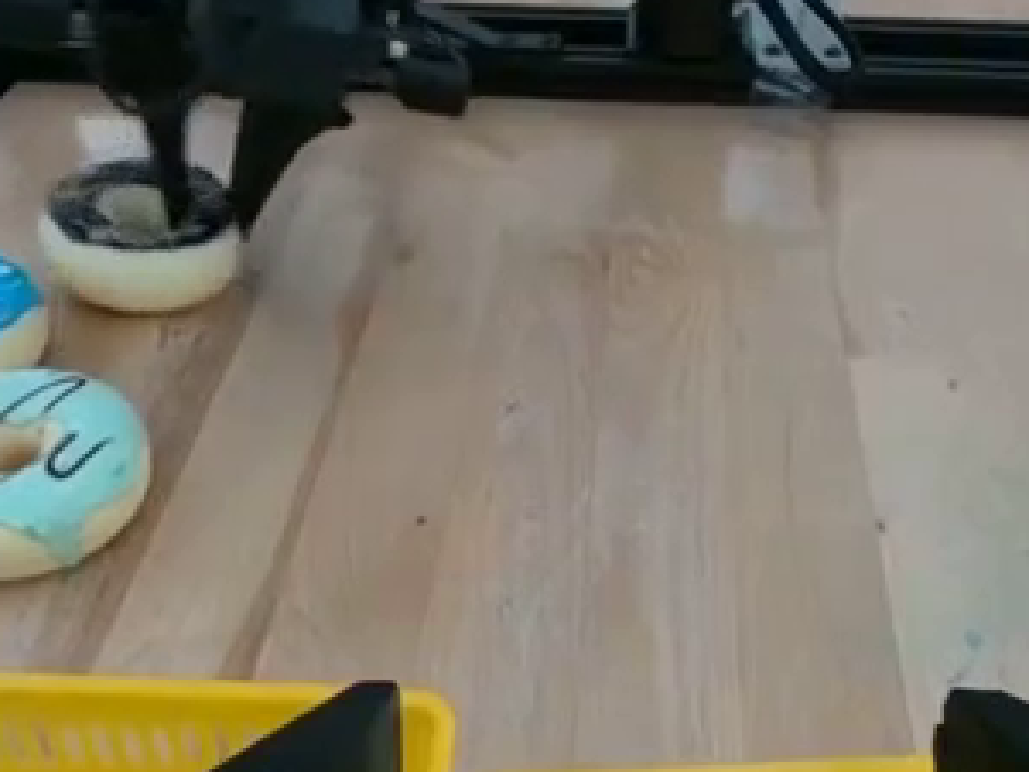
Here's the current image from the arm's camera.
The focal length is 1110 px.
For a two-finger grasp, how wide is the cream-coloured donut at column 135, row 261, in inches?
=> 3.0 inches
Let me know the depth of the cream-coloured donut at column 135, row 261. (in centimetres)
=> 42.7 centimetres
